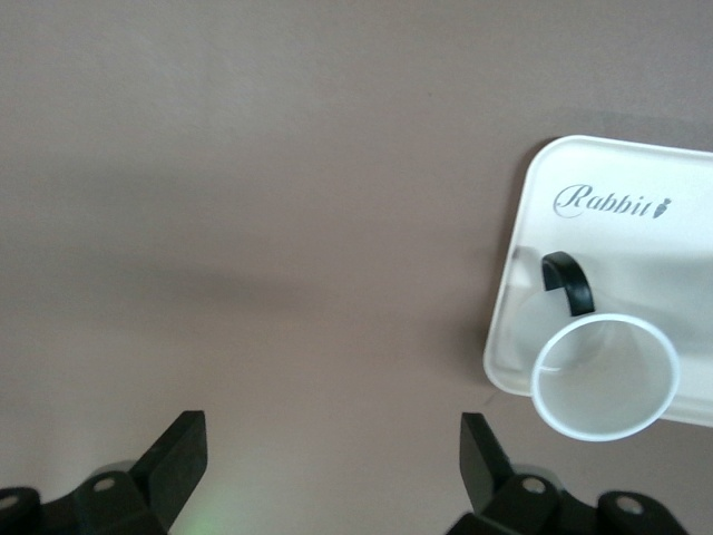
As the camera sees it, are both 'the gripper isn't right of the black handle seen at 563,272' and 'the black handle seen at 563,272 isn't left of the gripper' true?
Yes.
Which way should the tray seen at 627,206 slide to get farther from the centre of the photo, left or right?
Right.
